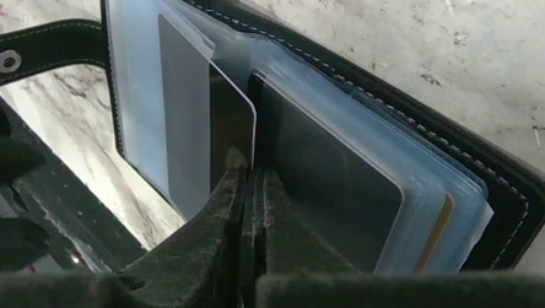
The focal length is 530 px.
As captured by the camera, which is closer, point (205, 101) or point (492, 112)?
point (492, 112)

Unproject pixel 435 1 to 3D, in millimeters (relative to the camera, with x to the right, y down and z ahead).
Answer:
(34, -32, 109)

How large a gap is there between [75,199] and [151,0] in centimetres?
19.8

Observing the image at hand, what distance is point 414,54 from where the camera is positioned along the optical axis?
11.8 centimetres

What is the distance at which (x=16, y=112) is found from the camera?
0.334 m

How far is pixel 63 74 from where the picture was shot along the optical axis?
258 millimetres

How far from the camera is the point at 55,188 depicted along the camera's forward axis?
1.138 feet

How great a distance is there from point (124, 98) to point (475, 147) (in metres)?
0.137

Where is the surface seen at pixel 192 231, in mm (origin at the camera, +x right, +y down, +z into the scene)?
(-15, 14, 99)

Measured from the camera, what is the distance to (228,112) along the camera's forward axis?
155 mm

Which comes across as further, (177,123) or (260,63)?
(177,123)

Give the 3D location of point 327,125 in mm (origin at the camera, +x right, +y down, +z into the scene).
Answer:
(13, -7, 129)

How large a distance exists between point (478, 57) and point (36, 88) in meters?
0.255

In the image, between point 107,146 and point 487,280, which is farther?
point 107,146

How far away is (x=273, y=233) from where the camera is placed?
9.6 centimetres

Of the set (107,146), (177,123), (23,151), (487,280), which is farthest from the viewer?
(107,146)

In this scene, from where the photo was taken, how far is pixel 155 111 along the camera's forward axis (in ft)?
0.628

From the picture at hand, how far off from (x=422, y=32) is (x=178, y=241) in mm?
67

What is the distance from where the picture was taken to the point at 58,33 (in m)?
0.200

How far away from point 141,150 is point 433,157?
0.422 ft

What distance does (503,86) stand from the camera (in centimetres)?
10.7

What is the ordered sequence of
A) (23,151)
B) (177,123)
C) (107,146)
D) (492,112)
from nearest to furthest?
(492,112)
(23,151)
(177,123)
(107,146)
